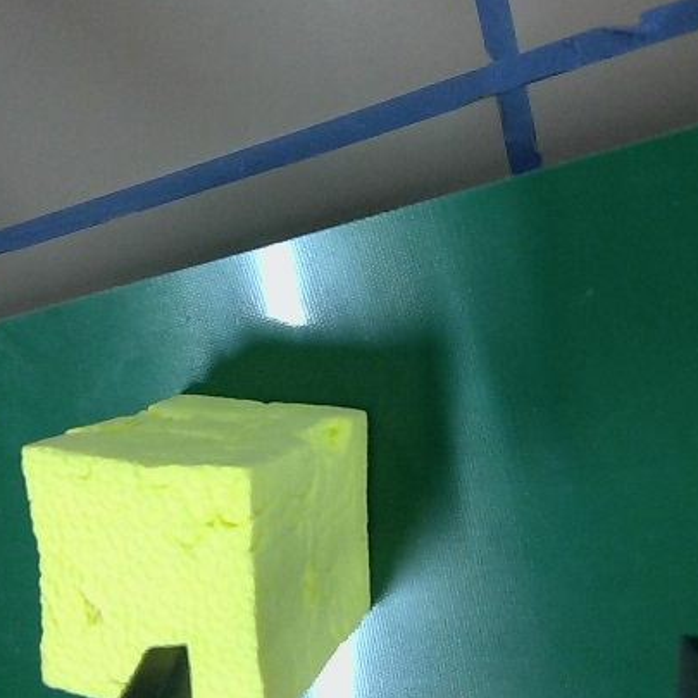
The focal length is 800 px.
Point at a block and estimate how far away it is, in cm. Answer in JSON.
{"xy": [200, 585], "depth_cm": 17.5}
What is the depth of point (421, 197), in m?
0.271
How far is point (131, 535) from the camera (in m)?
0.180
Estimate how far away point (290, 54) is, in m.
0.280
